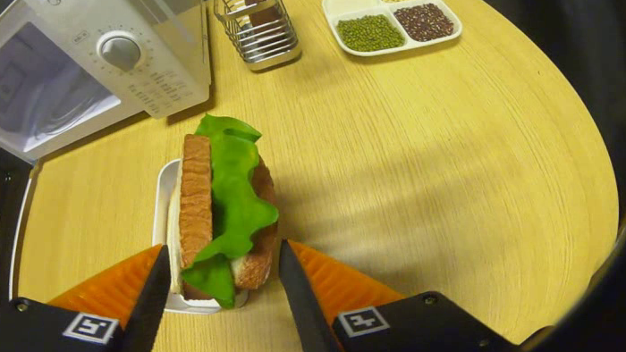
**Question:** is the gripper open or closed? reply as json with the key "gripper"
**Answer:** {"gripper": "open"}

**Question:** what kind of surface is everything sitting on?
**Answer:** it's all on a light wood-look table with a rounded edge.

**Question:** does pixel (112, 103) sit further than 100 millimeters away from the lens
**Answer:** yes

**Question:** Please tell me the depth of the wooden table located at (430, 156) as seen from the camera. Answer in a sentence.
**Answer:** The wooden table located at (430, 156) sits about 240 millimeters away.

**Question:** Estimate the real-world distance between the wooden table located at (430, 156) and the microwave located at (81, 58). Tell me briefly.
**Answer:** Around 350 millimeters.

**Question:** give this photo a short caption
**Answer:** gripper reaching for a sandwich

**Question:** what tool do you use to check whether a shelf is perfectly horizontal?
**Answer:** a spirit level

